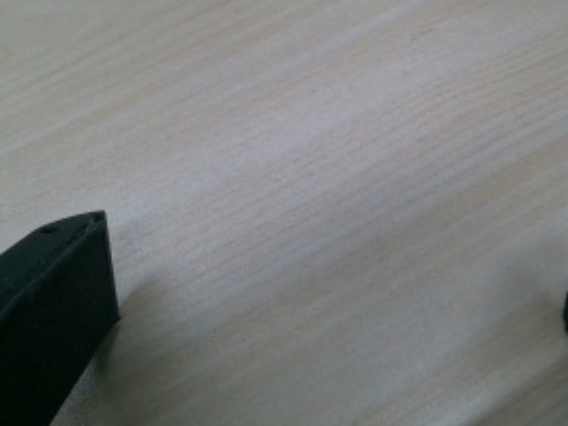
Please tell me whether pixel (206, 189) or pixel (41, 262) is farther from the camera.
pixel (206, 189)
